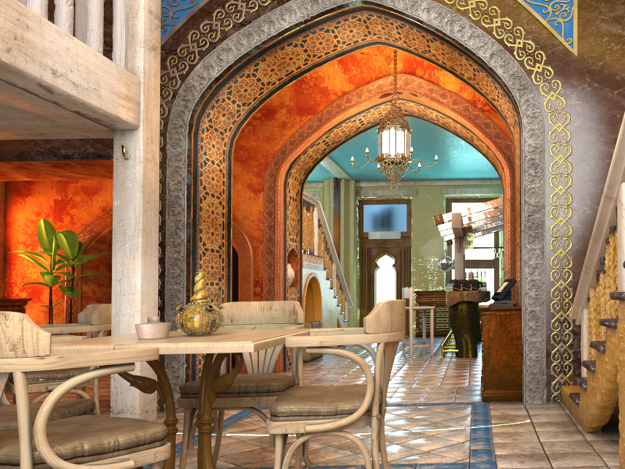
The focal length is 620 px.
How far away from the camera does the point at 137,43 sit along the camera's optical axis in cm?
528

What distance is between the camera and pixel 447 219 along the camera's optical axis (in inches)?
435

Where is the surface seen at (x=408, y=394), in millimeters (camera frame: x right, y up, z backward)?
(1133, -1901, -7337)

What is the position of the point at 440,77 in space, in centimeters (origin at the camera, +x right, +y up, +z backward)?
(195, 251, -992)

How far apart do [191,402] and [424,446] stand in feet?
5.90

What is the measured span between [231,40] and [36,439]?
18.3 ft

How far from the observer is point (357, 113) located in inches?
412

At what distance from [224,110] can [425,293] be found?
33.7 feet

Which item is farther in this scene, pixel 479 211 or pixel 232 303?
pixel 479 211

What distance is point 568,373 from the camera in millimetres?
6179

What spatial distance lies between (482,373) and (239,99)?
4386mm

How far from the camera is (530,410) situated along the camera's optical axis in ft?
19.2

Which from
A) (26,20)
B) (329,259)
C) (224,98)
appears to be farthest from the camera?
(329,259)

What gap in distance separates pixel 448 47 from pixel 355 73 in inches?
129

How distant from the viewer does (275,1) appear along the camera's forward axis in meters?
7.37

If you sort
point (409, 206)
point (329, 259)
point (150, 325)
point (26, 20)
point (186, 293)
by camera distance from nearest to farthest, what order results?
point (150, 325) < point (26, 20) < point (186, 293) < point (329, 259) < point (409, 206)

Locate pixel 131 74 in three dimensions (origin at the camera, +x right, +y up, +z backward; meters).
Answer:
(-1.27, 1.15, -5.14)

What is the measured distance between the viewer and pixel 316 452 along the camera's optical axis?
4.85 metres

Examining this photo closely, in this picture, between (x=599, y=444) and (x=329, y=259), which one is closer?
(x=599, y=444)

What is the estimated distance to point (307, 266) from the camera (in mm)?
11797

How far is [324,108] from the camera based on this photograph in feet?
34.4

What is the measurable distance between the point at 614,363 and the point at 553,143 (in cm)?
335

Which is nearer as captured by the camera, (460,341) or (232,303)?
(232,303)
